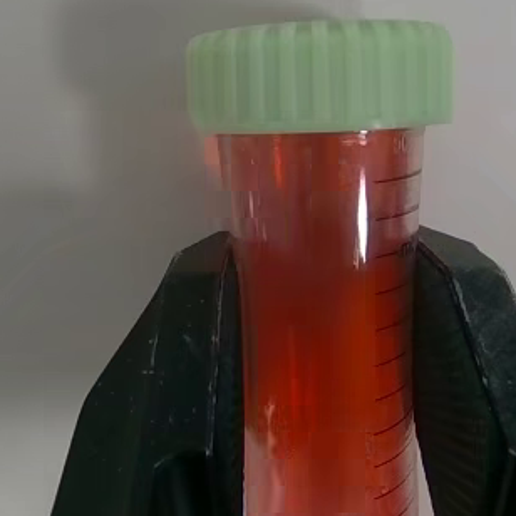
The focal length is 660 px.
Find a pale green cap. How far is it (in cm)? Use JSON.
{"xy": [320, 77], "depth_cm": 7.5}
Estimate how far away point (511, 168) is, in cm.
11.1
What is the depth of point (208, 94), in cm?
8.0
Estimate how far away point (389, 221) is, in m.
0.08
